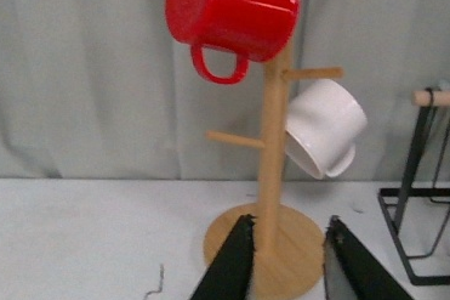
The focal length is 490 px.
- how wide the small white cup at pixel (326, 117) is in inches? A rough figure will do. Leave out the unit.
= 3
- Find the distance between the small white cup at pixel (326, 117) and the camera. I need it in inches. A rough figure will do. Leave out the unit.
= 17
